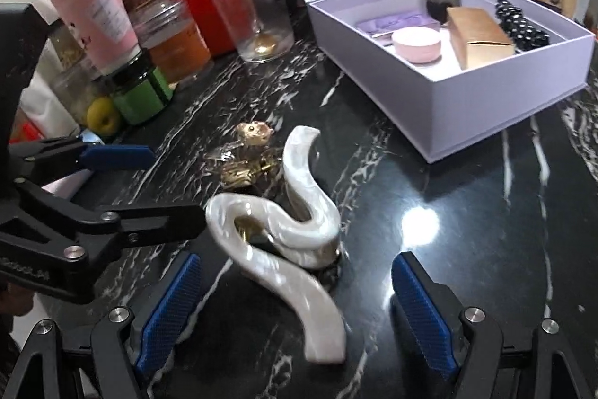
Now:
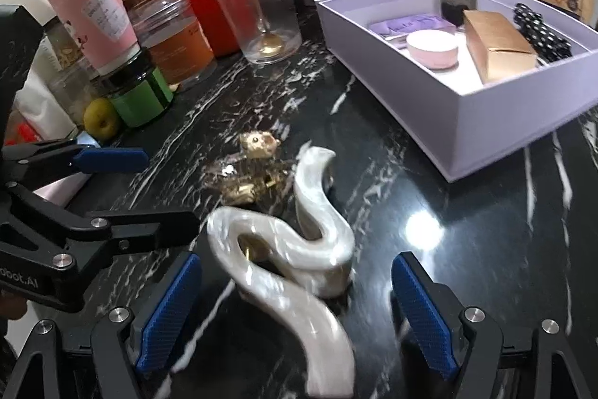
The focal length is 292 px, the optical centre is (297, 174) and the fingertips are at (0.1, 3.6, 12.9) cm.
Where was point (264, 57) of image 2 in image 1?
[259, 56]
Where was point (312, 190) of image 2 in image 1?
[300, 171]
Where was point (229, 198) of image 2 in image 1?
[228, 181]
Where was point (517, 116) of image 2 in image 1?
[495, 102]
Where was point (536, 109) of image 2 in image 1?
[513, 95]
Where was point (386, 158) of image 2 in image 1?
[372, 144]
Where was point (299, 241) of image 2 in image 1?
[290, 222]
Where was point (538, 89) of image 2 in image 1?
[514, 76]
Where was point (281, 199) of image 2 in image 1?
[275, 182]
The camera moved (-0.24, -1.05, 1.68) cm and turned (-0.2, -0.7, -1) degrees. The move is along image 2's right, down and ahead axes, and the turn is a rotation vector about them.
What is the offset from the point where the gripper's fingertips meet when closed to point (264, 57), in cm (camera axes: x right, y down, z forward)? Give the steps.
Same point in image 1: (259, 56)
Lens distortion: small
With the camera's turn undone = (259, 56) rotated by (0.2, 0.7, 1) degrees = (265, 54)
Parallax in y = 54 - 57 = -3 px, too small to triangulate
Depth by eye ~ 31.2 cm
Right of the camera ~ -3.7 cm
Down from the camera ~ -13.3 cm
Offset = (right, down, depth) - fingertips = (-3.7, -13.3, 31.2) - (0.1, 3.6, 12.9) = (-3.8, -16.9, 18.3) cm
Would closing now pinch that exact spot? no
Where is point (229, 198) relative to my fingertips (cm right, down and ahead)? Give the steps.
Same point in image 1: (228, 181)
Lens distortion: small
With the camera's turn undone = (228, 181) rotated by (0.2, 0.7, 1) degrees = (232, 179)
Parallax in y = 179 - 198 = -19 px
Pixels from centre = 179 - 174 = 5 px
Depth = (focal length * move down - pixels from centre * move ahead) / parallax = (292 * (-1.05) - 5 * 1.68) / (-19) = (-306.6 - 8.4) / (-19) = -315 / (-19) = 16.6 cm
Right of the camera = (x - centre x) * depth / focal length = (229 - 297) * 16.6 / 292 = -3.9 cm
Down from the camera = (y - centre y) * depth / focal length = (198 - 174) * 16.6 / 292 = 1.4 cm
Offset = (right, down, depth) - fingertips = (-3.9, 1.4, 16.6) - (0.1, 3.6, 12.9) = (-4.0, -2.2, 3.7) cm
Would closing now pinch that exact spot? no
